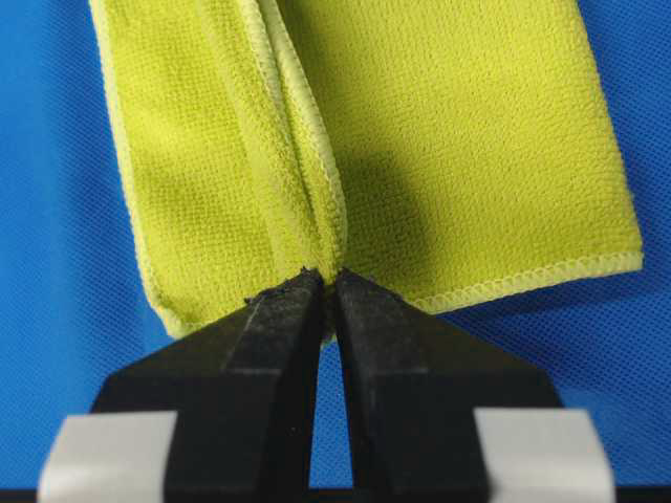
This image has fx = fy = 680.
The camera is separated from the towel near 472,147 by 18.4 cm.
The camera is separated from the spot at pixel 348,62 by 19.3 cm.
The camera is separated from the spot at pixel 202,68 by 18.9 cm.
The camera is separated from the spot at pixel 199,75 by 18.8 cm.
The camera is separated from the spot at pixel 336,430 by 20.3 cm.
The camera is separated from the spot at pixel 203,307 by 17.9 cm.
